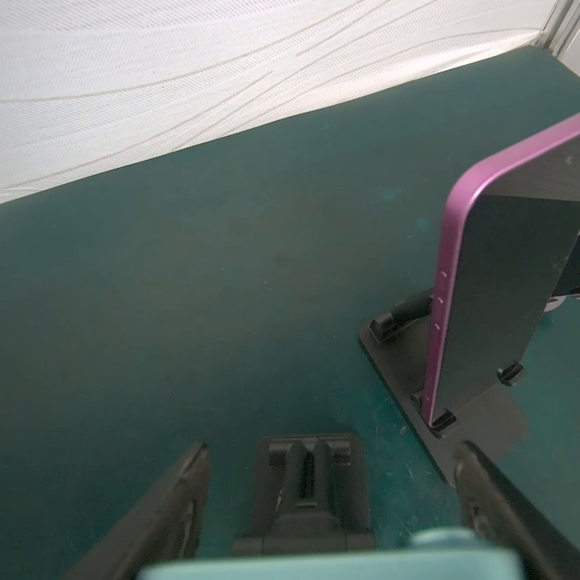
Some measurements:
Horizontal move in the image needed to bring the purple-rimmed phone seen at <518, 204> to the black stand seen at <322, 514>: left.
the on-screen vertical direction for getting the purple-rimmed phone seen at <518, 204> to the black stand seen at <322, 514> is down
